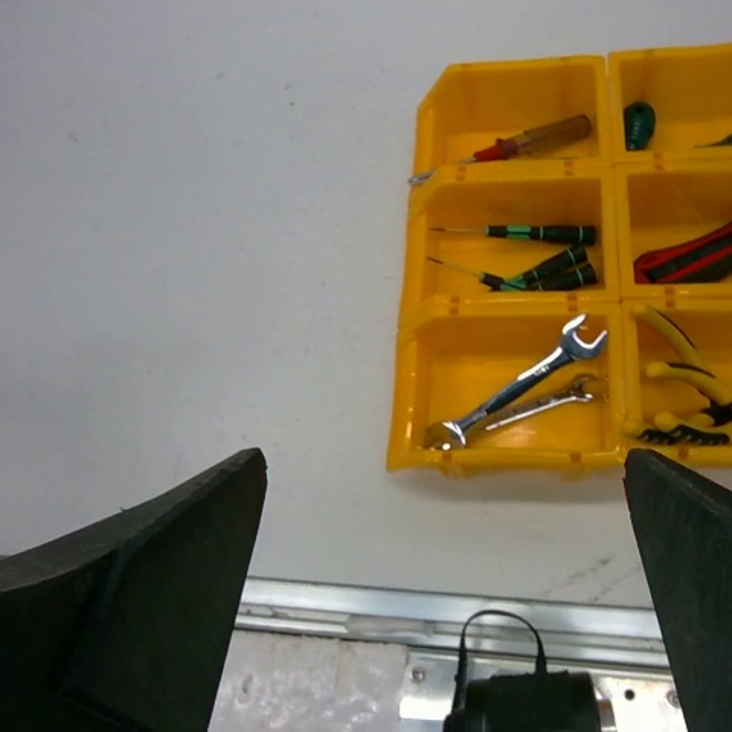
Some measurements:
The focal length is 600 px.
left or right of the gripper, the metal rail seen at column 414, row 612? -> left
By how much should the gripper move forward to bring its tips level with the metal rail seen at column 414, row 612 in mm? -> 86
